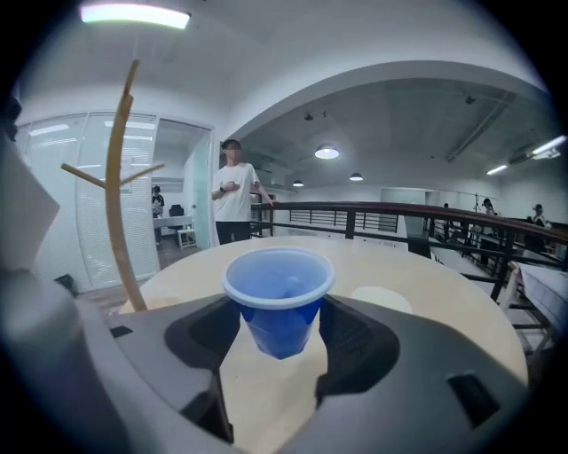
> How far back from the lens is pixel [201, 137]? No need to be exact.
about 2.1 m
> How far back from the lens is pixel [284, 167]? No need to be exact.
about 5.3 m
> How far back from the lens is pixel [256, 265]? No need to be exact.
about 0.1 m
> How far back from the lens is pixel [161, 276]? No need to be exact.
about 0.3 m
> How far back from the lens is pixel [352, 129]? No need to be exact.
about 2.8 m
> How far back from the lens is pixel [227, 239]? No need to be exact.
about 1.5 m
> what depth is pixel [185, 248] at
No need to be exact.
about 2.8 m
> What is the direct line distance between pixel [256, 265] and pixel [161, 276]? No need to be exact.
about 0.4 m
